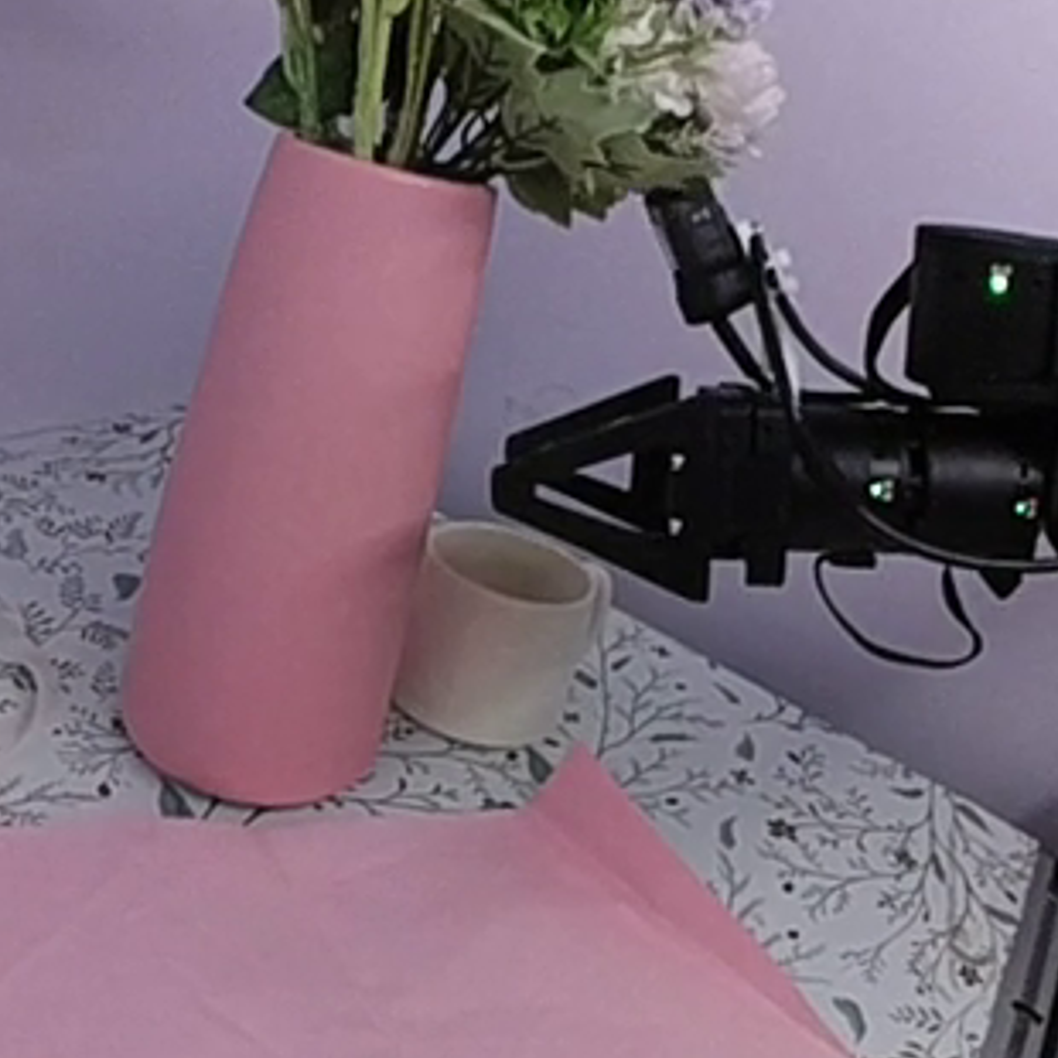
Prompt: What depth does the camera see the pink vase at, in millimetres? Number only.
Response: 415

Prompt: the pink vase how wide
Report lengths in millimetres. Number only.
Response: 102

